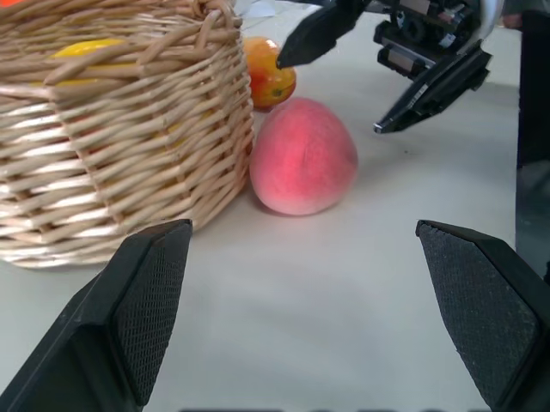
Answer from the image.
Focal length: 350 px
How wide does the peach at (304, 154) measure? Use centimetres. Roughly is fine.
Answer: Approx. 6 centimetres.
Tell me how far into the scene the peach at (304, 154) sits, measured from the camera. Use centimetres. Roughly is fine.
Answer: Approx. 19 centimetres.
